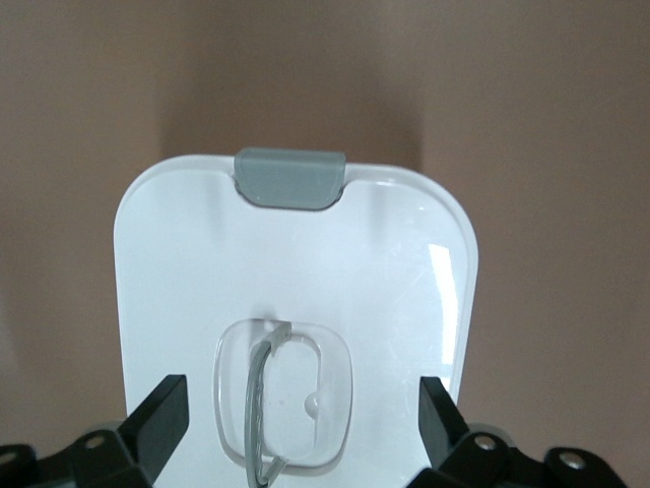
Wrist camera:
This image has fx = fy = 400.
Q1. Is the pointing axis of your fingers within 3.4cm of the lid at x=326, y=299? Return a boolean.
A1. True

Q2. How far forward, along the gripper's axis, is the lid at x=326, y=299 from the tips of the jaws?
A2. The lid at x=326, y=299: 9.0cm.

